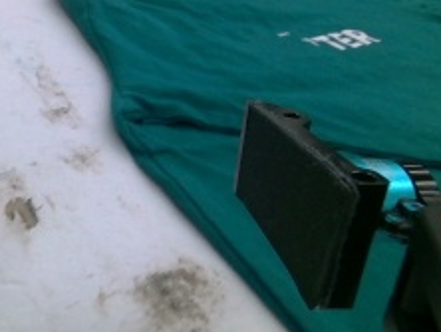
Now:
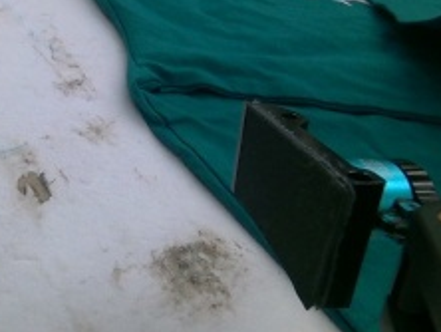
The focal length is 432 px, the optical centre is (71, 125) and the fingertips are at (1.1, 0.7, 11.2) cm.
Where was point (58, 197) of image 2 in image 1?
[45, 223]
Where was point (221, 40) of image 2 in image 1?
[200, 74]
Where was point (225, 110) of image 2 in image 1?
[203, 142]
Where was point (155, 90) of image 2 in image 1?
[138, 121]
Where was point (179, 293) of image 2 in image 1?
[161, 318]
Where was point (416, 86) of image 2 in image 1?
[377, 124]
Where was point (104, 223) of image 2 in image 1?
[89, 249]
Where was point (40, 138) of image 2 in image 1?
[27, 164]
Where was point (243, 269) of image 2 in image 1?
[220, 296]
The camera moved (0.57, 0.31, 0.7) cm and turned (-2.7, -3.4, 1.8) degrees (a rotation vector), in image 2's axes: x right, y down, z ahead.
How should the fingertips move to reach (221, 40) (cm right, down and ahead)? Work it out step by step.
Same point in image 1: (200, 74)
Lens distortion: small
Without the rotation = (200, 74) rotated by (2.7, 3.4, -1.8) degrees = (227, 47)
Parallax in y = 47 - 40 = 7 px, too small to triangulate
Depth ≈ 25.2 cm
Right of the camera = (x - centre x) * depth / focal length = (221 - 71) * 25.2 / 432 = 8.8 cm
Down from the camera = (y - centre y) * depth / focal length = (40 - 125) * 25.2 / 432 = -5.0 cm
From the fingertips = (right, down, depth) - fingertips = (8.8, -5.0, 25.2) - (1.1, 0.7, 11.2) = (7.7, -5.7, 14.0) cm
Between the fingers? no
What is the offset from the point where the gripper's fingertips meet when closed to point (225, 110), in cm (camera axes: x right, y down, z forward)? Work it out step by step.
Same point in image 1: (203, 142)
Lens distortion: small
Without the rotation = (203, 142) rotated by (2.7, 3.4, -1.8) degrees = (232, 117)
Parallax in x = 232 - 225 = 7 px, too small to triangulate
Depth ≈ 20.2 cm
Right of the camera = (x - centre x) * depth / focal length = (225 - 71) * 20.2 / 432 = 7.2 cm
Down from the camera = (y - centre y) * depth / focal length = (110 - 125) * 20.2 / 432 = -0.7 cm
From the fingertips = (right, down, depth) - fingertips = (7.2, -0.7, 20.2) - (1.1, 0.7, 11.2) = (6.1, -1.4, 9.0) cm
Between the fingers? no
